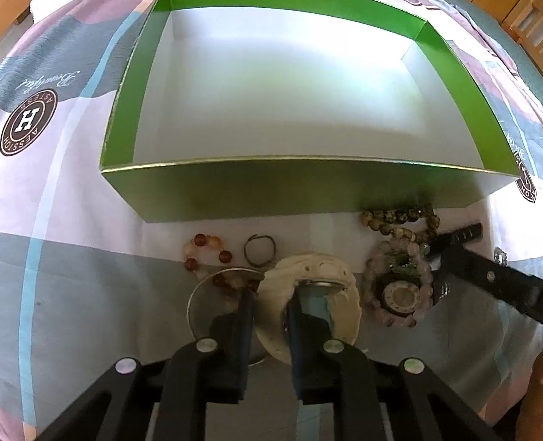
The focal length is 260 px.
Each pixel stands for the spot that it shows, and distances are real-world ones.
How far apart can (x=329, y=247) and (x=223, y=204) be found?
0.249 ft

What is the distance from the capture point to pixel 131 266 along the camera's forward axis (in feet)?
0.485

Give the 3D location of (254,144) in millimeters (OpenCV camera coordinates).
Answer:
(-12, -55, 186)

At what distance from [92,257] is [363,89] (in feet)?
0.894

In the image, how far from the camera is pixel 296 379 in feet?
0.226

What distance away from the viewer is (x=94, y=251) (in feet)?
0.479

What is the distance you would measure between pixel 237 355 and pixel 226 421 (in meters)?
0.098

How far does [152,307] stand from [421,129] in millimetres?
279

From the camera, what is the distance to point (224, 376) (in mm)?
68

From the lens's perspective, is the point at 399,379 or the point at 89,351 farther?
the point at 89,351

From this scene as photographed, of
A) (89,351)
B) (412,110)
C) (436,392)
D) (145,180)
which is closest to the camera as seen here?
(436,392)

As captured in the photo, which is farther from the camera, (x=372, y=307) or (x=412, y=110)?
(x=412, y=110)

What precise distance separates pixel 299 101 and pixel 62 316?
0.247m

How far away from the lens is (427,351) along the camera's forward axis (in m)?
0.159

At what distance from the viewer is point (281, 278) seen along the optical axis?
0.382 ft

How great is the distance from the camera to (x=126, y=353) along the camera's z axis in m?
0.131

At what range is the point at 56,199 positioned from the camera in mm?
150

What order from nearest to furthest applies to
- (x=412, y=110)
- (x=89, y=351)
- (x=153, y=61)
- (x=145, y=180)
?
(x=145, y=180), (x=89, y=351), (x=153, y=61), (x=412, y=110)

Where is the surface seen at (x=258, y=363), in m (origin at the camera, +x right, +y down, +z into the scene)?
(-0.008, 0.086, 0.143)

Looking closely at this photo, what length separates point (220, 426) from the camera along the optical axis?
0.125 m

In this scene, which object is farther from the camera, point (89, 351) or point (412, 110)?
point (412, 110)

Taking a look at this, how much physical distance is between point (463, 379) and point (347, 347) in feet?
0.627

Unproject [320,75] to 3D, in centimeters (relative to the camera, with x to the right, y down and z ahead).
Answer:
(4.7, -13.9, 22.2)
